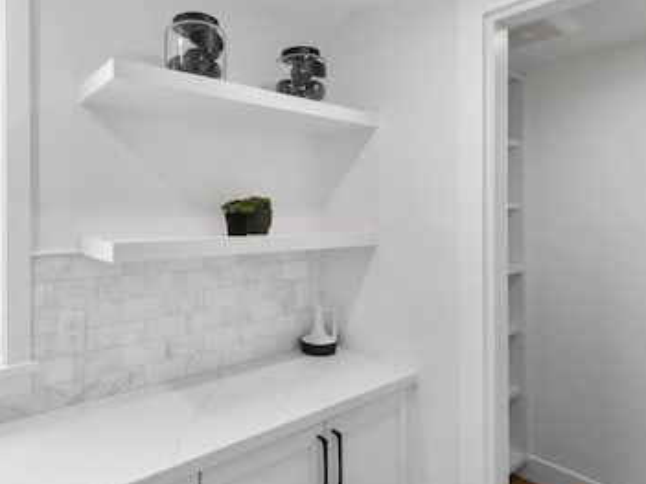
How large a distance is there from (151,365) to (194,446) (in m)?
0.49

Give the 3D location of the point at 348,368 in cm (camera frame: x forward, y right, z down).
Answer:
(187, 8, 48)

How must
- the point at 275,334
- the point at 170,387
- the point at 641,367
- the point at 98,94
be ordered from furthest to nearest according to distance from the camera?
the point at 641,367 → the point at 275,334 → the point at 170,387 → the point at 98,94

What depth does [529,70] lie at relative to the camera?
2.76 metres

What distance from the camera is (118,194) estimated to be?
1.54m

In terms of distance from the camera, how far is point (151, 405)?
1466 mm

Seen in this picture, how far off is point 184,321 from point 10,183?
0.75 m

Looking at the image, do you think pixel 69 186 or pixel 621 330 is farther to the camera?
pixel 621 330

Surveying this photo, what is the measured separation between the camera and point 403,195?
6.13 feet

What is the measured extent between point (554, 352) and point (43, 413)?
247 centimetres

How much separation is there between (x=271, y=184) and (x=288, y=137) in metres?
0.23

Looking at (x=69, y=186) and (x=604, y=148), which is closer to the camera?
(x=69, y=186)

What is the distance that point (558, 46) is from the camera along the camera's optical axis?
8.01 feet

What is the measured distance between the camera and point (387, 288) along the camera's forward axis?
194 cm

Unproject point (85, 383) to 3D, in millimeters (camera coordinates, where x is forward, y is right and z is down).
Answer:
(1466, -765, 453)

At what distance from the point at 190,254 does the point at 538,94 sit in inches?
86.2

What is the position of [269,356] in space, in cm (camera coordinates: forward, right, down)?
(201, -24, 47)

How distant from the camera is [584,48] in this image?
8.14 feet

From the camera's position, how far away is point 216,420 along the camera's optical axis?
4.54 ft

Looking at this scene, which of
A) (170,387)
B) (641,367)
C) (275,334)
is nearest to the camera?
(170,387)

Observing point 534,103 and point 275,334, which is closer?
point 275,334

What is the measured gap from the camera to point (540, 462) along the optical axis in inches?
111

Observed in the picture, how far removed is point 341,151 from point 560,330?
5.13 feet
